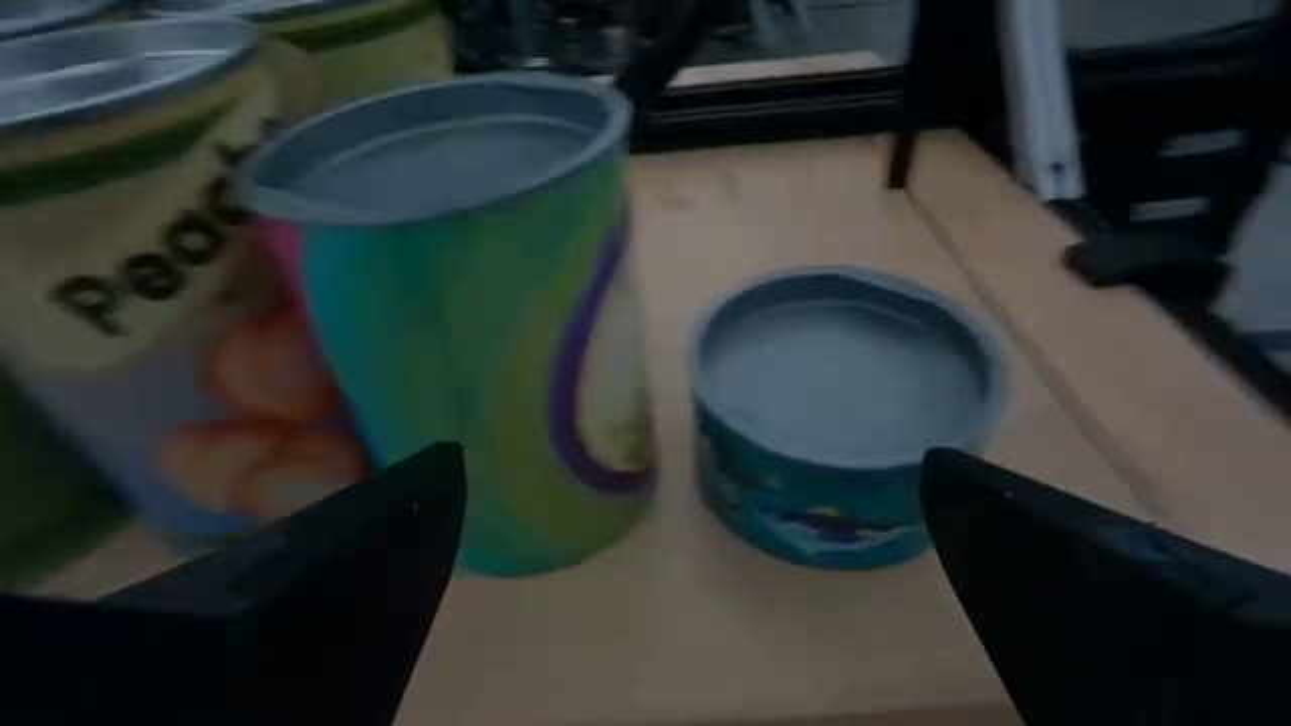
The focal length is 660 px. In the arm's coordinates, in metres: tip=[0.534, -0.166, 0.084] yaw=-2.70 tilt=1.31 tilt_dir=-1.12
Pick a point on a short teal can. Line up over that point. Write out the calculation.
Short teal can: at (848, 412)
Going straight down, the gripper lands at: (711, 616)
Error right in the image ≈ 0.029 m
Error up in the image ≈ 0.022 m
Image right, in the arm's axes = (cos(yaw), sin(yaw)) = (cos(-2.70), sin(-2.70)) = (-0.904, -0.427)
Image up, in the arm's axes = (-sin(yaw), cos(yaw)) = (0.427, -0.904)
Move = error right × image right + error up × image up = 0.029 × (-0.904, -0.427) + 0.022 × (0.427, -0.904) = (-0.017, -0.032) m
New position = tip + move = (0.534, -0.166) + (-0.017, -0.032) = (0.517, -0.198) m
Distance to move = √((-0.017)² + (-0.032)²) = 0.036 m
Already lined up (within 0.02 m)? 0.036 ≥ 0.02, so no
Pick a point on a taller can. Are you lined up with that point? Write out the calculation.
Taller can: at (475, 321)
Going straight down, the gripper lands at: (711, 616)
Error right in the image ≈ -0.035 m
Error up in the image ≈ 0.006 m
Image right, in the arm's axes = (cos(yaw), sin(yaw)) = (cos(-2.70), sin(-2.70)) = (-0.904, -0.427)
Image up, in the arm's axes = (-sin(yaw), cos(yaw)) = (0.427, -0.904)
Move = error right × image right + error up × image up = -0.035 × (-0.904, -0.427) + 0.006 × (0.427, -0.904) = (0.034, 0.010) m
New position = tip + move = (0.534, -0.166) + (0.034, 0.010) = (0.568, -0.156) m
Distance to move = √(0.034² + 0.010²) = 0.035 m
Lined up (within 0.02 m)? 0.035 ≥ 0.02, so no
